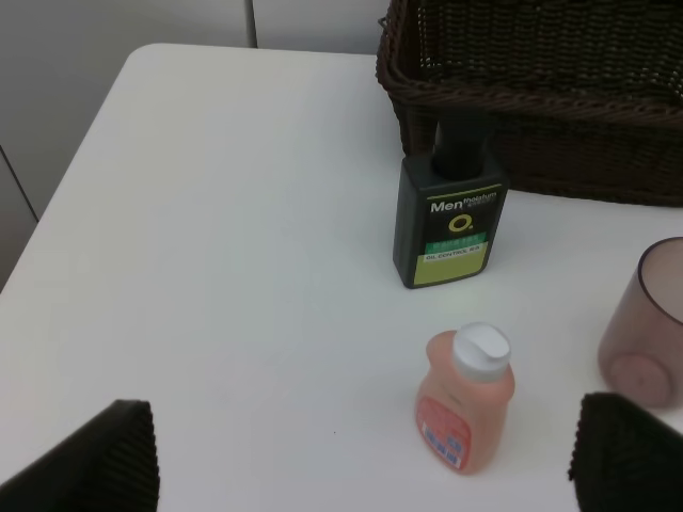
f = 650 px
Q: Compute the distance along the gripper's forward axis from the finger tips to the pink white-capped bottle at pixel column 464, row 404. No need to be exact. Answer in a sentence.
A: Depth-wise, along the approach, the pink white-capped bottle at pixel column 464, row 404 lies in front of the fingers by 21 cm.
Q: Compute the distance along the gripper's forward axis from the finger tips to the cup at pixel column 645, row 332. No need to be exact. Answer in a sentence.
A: Depth-wise, along the approach, the cup at pixel column 645, row 332 lies in front of the fingers by 25 cm.
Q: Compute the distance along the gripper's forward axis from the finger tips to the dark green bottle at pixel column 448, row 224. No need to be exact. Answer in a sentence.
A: Depth-wise, along the approach, the dark green bottle at pixel column 448, row 224 lies in front of the fingers by 35 cm.
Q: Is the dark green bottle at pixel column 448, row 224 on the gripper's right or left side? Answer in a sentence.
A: With respect to the fingers, the dark green bottle at pixel column 448, row 224 is located on the right.
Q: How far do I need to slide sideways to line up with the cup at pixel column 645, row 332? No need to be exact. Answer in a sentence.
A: The TCP must translate sideways to align with the cup at pixel column 645, row 332, by 18 cm to the right.
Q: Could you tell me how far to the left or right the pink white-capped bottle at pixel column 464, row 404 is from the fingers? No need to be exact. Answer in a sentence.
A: Measured left/right from the fingertips, the pink white-capped bottle at pixel column 464, row 404 sits 7 cm to the right.
